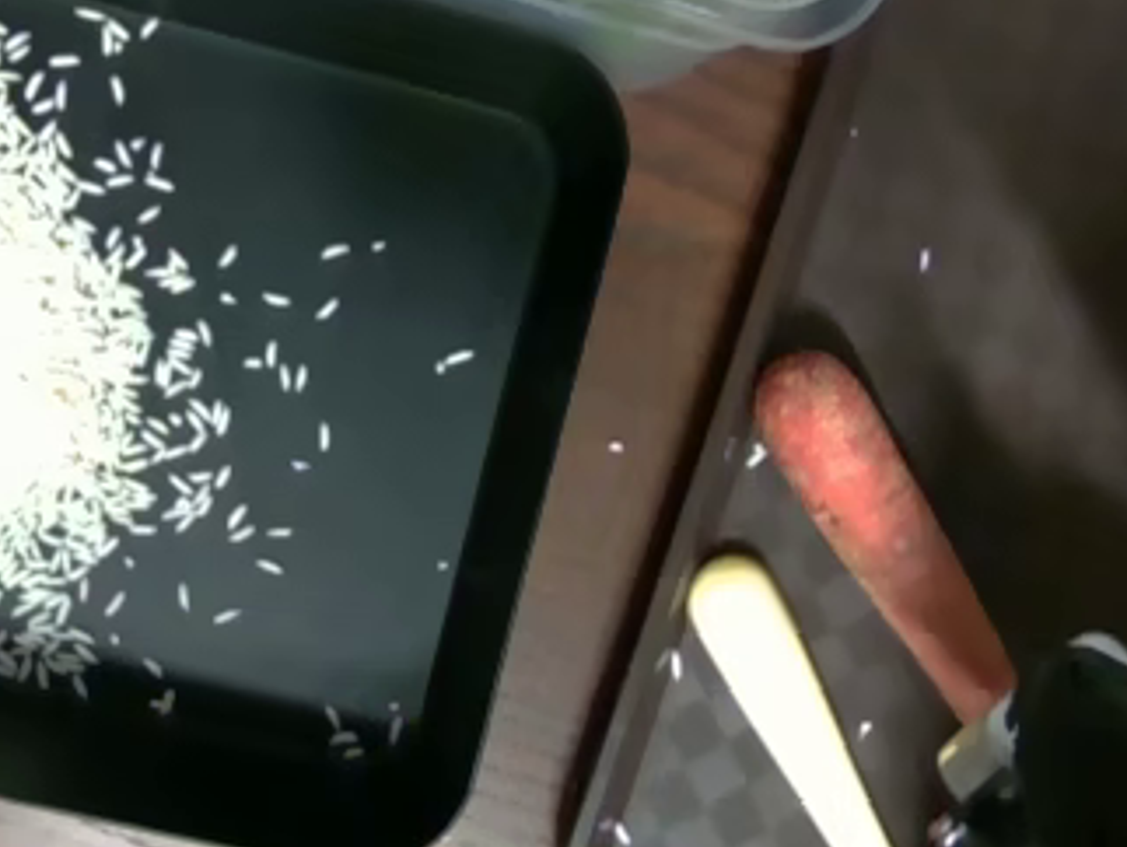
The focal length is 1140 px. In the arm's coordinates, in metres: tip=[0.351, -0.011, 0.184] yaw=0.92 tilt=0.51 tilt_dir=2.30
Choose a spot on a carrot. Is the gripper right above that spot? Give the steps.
Carrot: at (820, 418)
Going straight down, the gripper lands at: (390, 478)
Gap right in the picture ≈ 0.101 m
Gap up in the picture ≈ 0.016 m
Picture right, in the arm's axes = (cos(yaw), sin(yaw)) = (cos(0.92), sin(0.92)) = (0.606, 0.796)
Picture up, in the arm's axes = (-sin(yaw), cos(yaw)) = (-0.796, 0.606)
Move = gap right × picture right + gap up × picture up = 0.101 × (0.606, 0.796) + 0.016 × (-0.796, 0.606) = (0.048, 0.090) m
Target = tip + move = (0.351, -0.011) + (0.048, 0.090) = (0.399, 0.079) m
Length of the move = √(0.048² + 0.090²) = 0.102 m
Lined up (within 0.02 m)? 0.102 ≥ 0.02, so no
